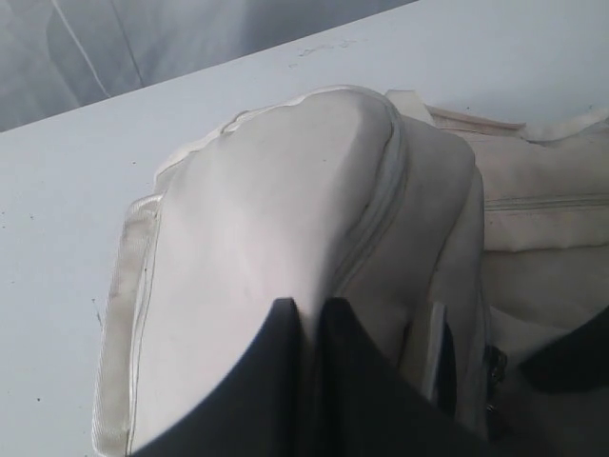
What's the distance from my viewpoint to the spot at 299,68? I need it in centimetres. 54.3
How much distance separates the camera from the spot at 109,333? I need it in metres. 0.350
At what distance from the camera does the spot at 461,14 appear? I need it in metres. 0.591
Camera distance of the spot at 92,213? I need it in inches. 17.0
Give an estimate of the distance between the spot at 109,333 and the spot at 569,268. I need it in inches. 13.5
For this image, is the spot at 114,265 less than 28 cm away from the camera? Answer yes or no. no
